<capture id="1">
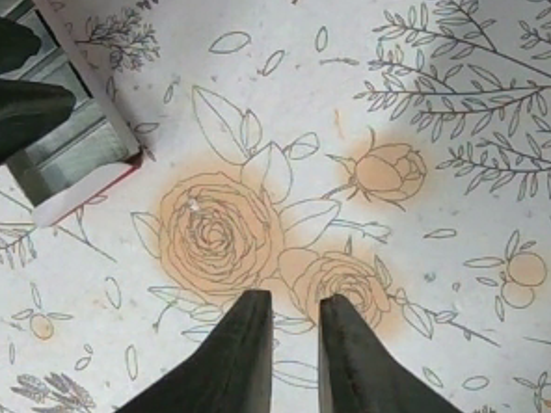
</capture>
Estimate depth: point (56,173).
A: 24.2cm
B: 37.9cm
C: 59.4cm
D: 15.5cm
A
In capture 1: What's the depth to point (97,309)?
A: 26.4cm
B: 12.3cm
A
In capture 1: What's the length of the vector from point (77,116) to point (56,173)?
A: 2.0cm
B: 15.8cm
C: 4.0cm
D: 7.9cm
A
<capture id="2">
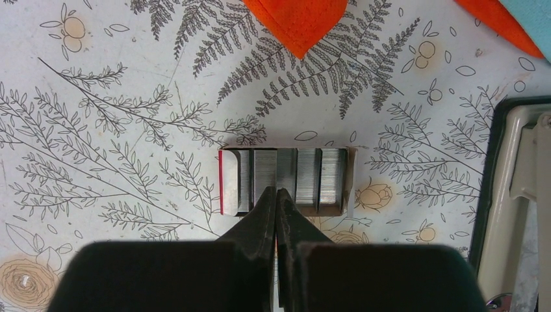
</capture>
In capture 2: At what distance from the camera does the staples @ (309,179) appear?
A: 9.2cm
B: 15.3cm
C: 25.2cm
B
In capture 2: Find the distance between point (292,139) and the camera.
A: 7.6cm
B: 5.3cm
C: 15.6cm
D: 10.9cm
C
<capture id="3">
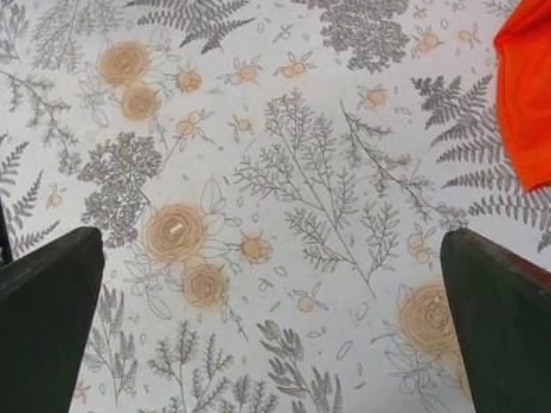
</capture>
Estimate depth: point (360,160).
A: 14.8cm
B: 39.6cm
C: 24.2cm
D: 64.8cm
B
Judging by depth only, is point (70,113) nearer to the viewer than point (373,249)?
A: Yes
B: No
B
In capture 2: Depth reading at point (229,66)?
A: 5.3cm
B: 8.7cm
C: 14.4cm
C
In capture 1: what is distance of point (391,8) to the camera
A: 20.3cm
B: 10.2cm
A
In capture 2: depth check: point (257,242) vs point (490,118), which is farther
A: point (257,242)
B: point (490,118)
B
